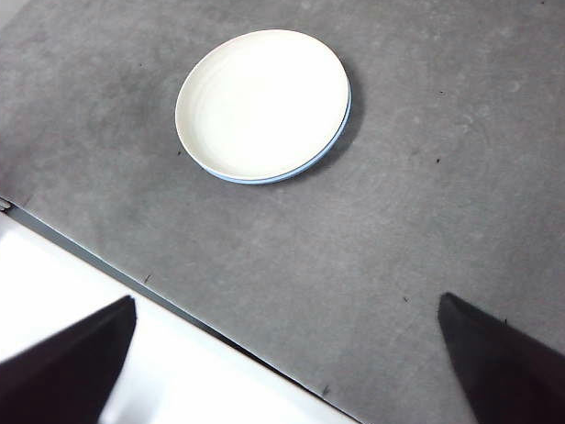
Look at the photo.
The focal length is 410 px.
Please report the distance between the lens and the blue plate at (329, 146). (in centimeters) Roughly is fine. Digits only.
44

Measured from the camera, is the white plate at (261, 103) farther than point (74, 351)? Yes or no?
Yes.

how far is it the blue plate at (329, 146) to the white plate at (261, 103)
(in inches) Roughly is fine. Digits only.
4

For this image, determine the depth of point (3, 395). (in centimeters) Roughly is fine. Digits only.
7

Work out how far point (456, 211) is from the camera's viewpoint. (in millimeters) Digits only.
396

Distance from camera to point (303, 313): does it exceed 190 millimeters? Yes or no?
Yes.

